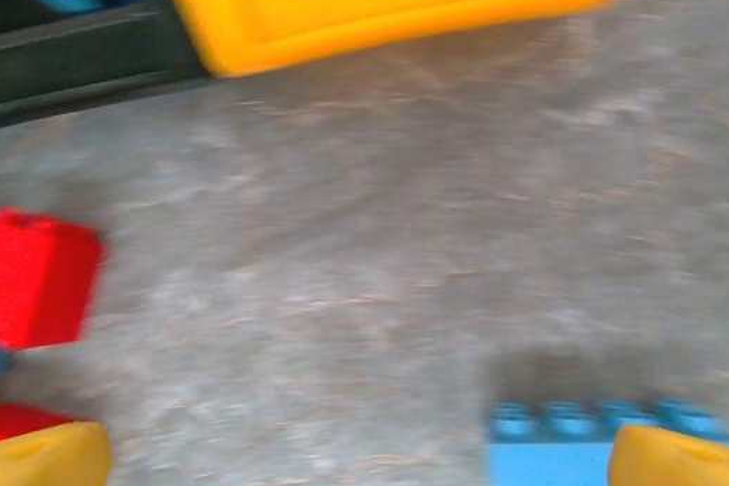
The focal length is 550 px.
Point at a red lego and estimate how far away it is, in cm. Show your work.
Location: (27, 265)
Endpoints: (3, 347), (43, 215)
Span in the image = √((43 − 3)² + (347 − 215)²) = 138 px
Actual span ≈ 4.6 cm
Distance from the camera = focal length × actual span / span in the image = 550 × 4.6 / 138 = 18.3 cm
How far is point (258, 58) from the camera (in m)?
0.167
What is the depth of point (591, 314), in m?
0.175
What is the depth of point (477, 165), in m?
0.186
